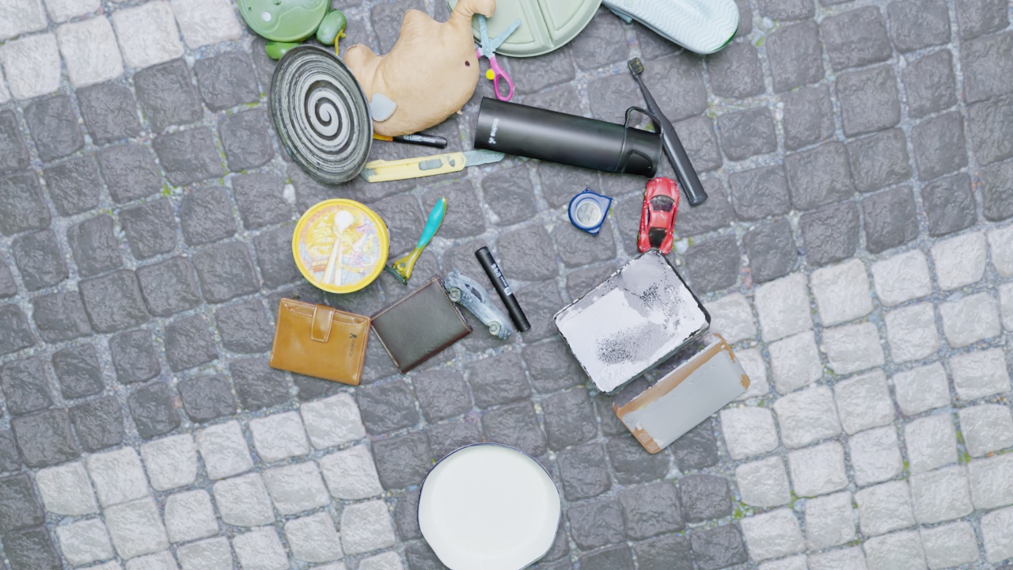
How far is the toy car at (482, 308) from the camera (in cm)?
100.1
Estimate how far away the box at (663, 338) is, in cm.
98.2
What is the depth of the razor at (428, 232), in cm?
100.1
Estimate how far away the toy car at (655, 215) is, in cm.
99.3
